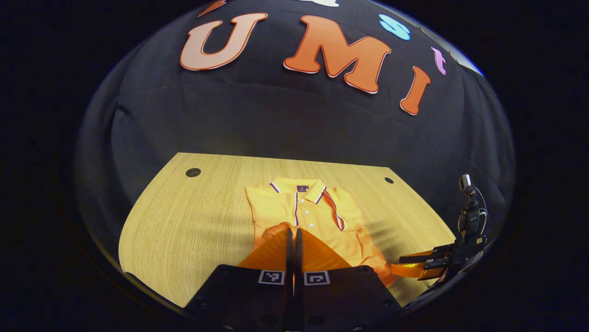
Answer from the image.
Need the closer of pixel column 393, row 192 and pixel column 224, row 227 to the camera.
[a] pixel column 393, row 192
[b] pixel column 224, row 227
b
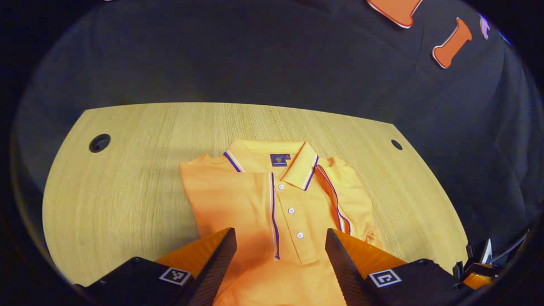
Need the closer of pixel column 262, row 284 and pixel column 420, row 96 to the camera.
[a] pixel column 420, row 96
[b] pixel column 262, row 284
b
